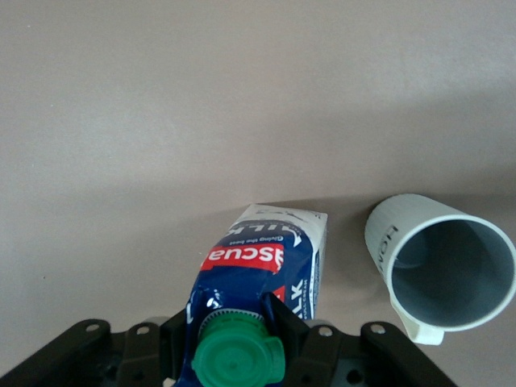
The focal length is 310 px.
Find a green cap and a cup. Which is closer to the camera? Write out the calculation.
Green cap: pixel (237, 354), depth ≈ 12.1 cm
Cup: pixel (445, 261), depth ≈ 27.5 cm
Comparison: 12.1 < 27.5
Closer to the camera: green cap
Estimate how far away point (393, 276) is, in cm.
28.4
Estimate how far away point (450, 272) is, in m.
0.26
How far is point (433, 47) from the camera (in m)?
0.27
